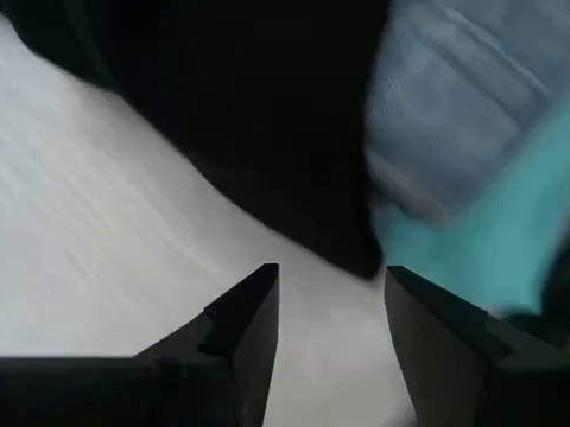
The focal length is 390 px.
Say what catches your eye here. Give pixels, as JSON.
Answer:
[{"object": "teal garment", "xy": [470, 231]}, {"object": "blue-grey striped cloth", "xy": [482, 96]}]

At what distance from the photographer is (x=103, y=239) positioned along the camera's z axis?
9.50 inches

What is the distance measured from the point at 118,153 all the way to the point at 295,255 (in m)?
0.130

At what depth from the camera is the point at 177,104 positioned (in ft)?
0.706

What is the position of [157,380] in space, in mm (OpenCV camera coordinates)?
(-11, 15, 34)

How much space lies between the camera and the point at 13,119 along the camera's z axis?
24.2 centimetres

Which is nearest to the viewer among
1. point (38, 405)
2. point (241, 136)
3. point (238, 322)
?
point (38, 405)

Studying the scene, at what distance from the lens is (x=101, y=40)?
0.714 feet

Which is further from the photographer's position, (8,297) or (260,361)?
(8,297)

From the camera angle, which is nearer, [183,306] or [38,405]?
[38,405]

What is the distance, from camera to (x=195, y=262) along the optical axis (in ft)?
0.795

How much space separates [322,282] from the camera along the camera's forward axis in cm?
24.3

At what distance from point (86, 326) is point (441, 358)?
22.8 centimetres

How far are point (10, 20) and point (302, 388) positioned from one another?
293mm

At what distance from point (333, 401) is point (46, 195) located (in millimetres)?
221

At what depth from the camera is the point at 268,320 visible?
0.085 meters

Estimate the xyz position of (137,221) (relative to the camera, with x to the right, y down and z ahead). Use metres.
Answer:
(-0.093, 0.005, 0.243)

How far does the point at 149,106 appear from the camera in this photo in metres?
0.219
